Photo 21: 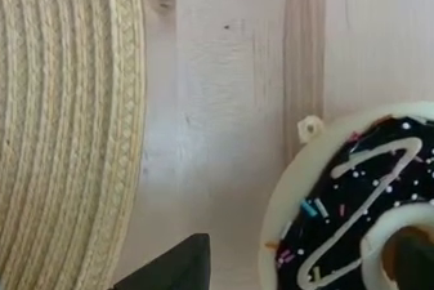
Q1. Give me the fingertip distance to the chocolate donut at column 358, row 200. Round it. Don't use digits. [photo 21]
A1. two centimetres

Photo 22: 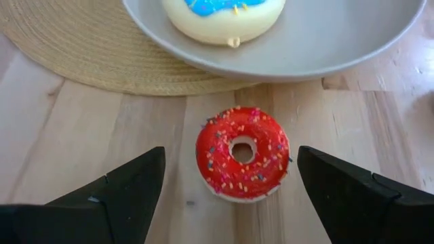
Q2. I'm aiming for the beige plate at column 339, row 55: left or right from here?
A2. right

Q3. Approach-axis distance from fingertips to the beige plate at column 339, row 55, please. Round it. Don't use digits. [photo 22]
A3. four centimetres

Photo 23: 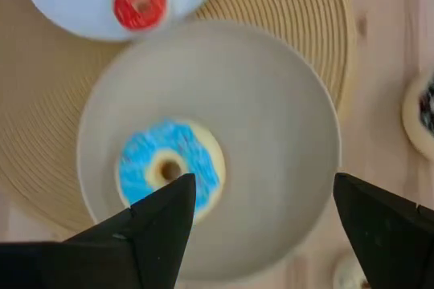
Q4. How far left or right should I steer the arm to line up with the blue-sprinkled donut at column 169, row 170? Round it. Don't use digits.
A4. seven centimetres to the left

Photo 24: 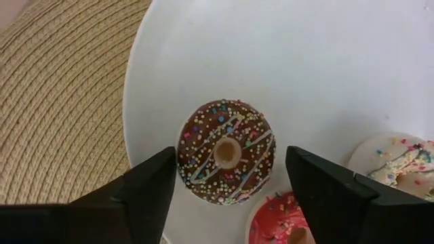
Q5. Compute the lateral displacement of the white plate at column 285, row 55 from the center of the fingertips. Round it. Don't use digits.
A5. three centimetres to the right

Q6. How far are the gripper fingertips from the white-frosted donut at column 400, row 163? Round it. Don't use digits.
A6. eight centimetres

